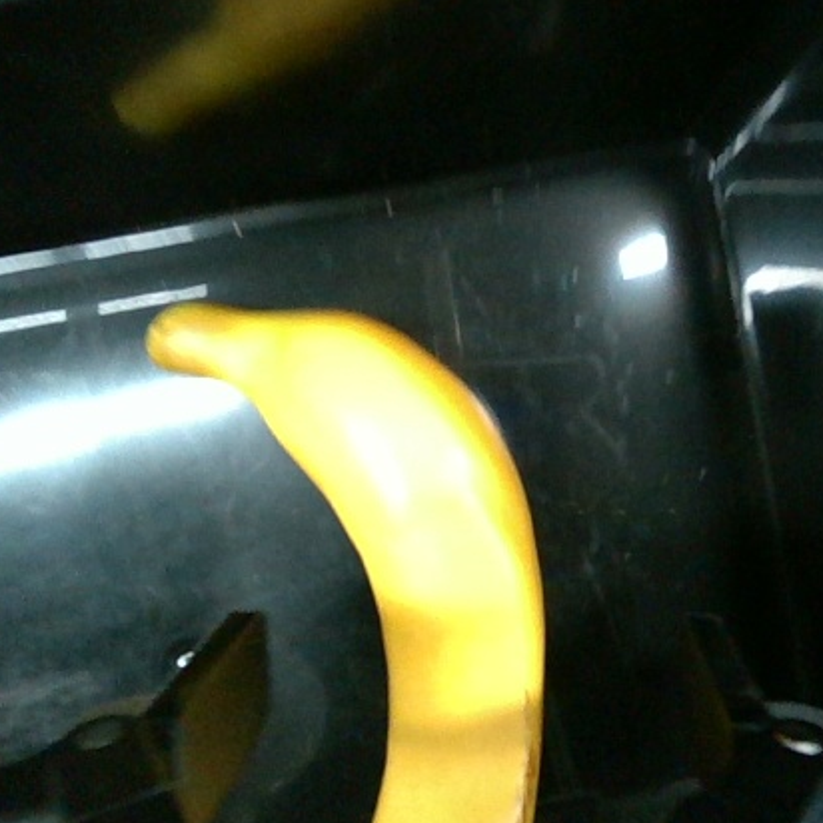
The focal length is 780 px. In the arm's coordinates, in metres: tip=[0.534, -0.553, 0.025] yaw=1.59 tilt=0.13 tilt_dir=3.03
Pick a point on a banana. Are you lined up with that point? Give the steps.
Banana: at (476, 686)
Where the gripper would land: (473, 664)
Gap right in the picture ≈ 0.001 m
Gap up in the picture ≈ 0.001 m
Picture right, in the arm's axes = (cos(yaw), sin(yaw)) = (cos(1.59), sin(1.59)) = (-0.019, 1.000)
Picture up, in the arm's axes = (-sin(yaw), cos(yaw)) = (-1.000, -0.019)
Move = gap right * picture right + gap up * picture up = 0.001 * (-0.019, 1.000) + 0.001 * (-1.000, -0.019) = (-0.001, 0.001) m
New position = tip + move = (0.534, -0.553) + (-0.001, 0.001) = (0.533, -0.552) m
Length of the move = sqrt((-0.001)^2 + 0.001^2) = 0.001 m
Lined up (within 0.02 m)? 0.001 < 0.02, so yes
